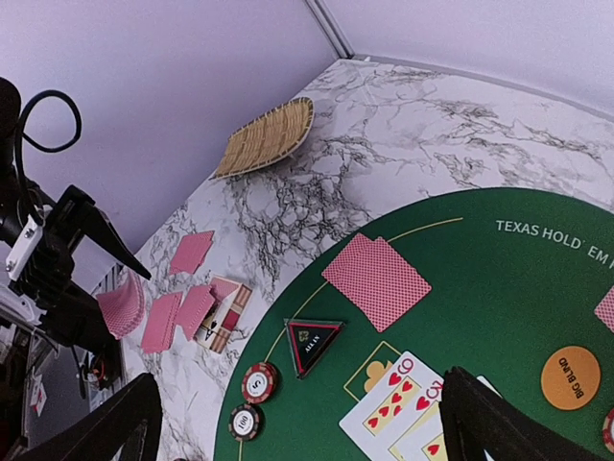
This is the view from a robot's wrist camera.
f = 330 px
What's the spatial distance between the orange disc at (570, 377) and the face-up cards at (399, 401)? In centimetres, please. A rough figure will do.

Around 14cm, point to point.

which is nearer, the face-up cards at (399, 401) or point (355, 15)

Looks like the face-up cards at (399, 401).

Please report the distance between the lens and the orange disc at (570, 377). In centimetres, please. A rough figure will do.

I'd say 17cm.

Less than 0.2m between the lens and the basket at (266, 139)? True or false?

false

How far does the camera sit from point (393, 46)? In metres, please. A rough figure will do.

About 0.55m from the camera.

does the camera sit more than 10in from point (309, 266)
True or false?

true

